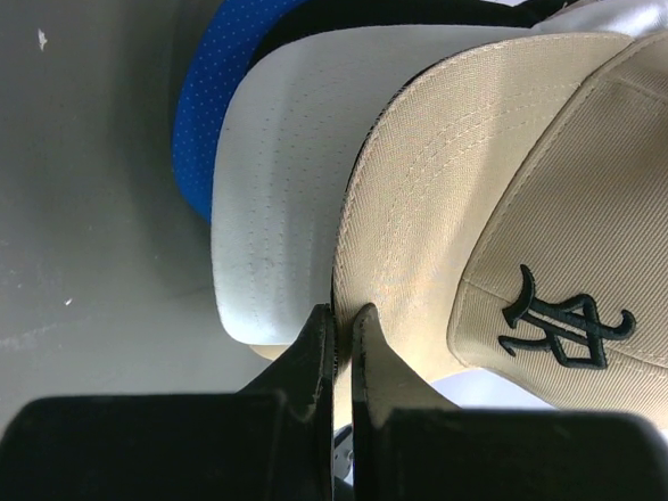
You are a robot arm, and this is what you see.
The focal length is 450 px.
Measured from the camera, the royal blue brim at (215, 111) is 7.1 in away.
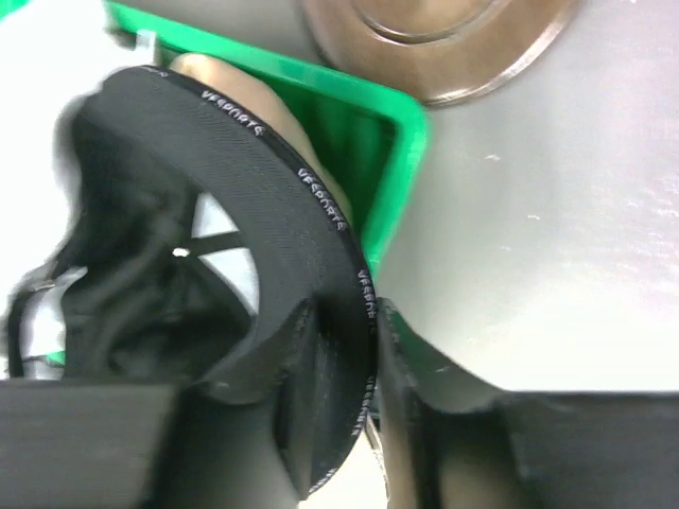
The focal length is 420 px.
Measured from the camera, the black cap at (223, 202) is 5.3 in away.
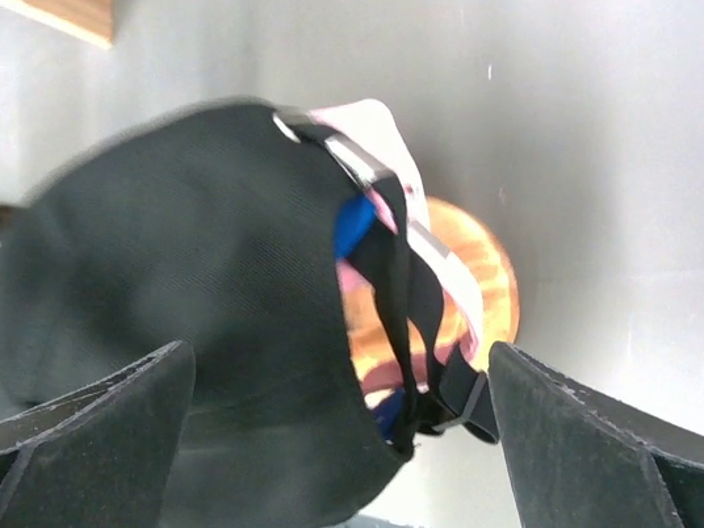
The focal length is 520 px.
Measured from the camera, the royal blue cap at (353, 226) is 6.5 in away.
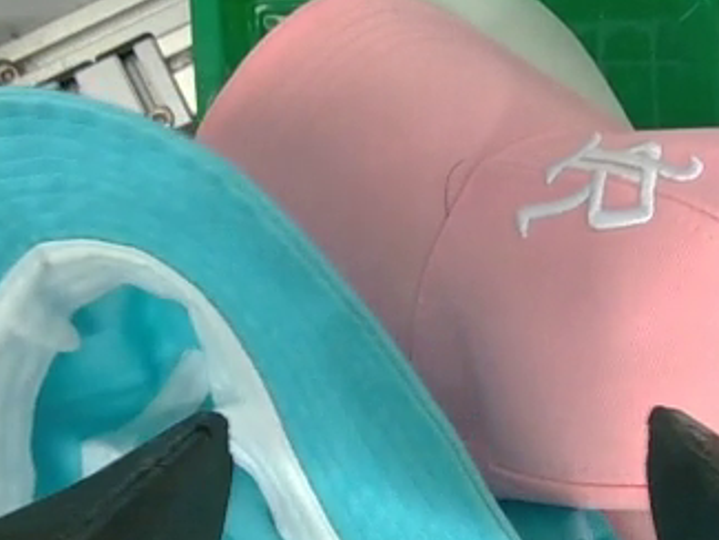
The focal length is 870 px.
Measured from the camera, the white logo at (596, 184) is 9.1 in away.
